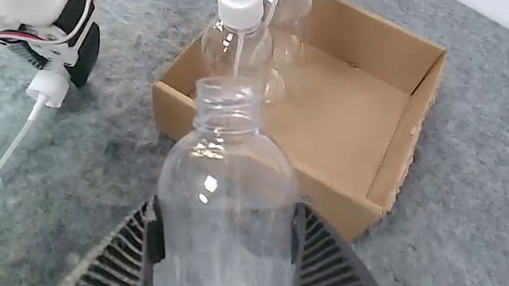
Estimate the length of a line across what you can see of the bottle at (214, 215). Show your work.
Actual span ≈ 4.0 cm
Opposite edges: (162, 215), (292, 215)
Span in pixels = 292 - 162 = 130 px
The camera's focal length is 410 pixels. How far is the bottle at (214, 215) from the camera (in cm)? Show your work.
Depth = focal length × actual span / span in pixels = 410 × 4.0 / 130 = 12.6 cm
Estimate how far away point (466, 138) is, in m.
0.315
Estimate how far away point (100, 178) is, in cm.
27.2
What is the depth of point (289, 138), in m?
0.295
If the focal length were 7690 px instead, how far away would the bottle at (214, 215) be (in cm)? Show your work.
Depth = focal length × actual span / span in pixels = 7690 × 4.0 / 130 = 236.6 cm
